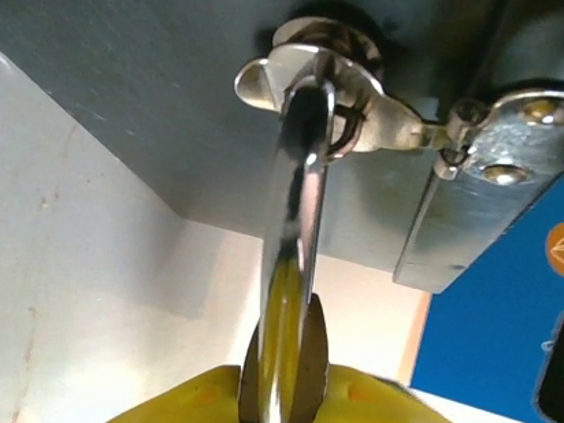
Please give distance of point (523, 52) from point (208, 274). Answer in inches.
7.0 in.
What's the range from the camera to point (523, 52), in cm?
5.6 cm.
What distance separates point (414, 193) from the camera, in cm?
10.0 cm.
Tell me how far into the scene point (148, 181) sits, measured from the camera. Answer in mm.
141 mm.
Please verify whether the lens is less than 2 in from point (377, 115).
Nope.
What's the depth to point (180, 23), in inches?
2.6 in.
